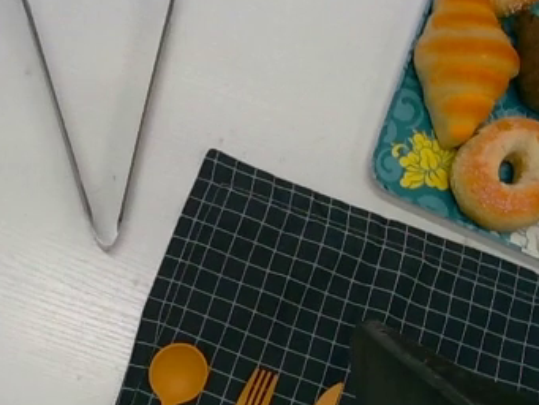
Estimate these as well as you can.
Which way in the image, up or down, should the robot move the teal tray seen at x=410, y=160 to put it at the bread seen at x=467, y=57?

up

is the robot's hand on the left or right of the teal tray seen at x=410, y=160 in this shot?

left

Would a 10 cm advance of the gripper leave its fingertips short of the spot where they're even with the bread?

yes

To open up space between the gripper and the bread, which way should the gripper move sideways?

left

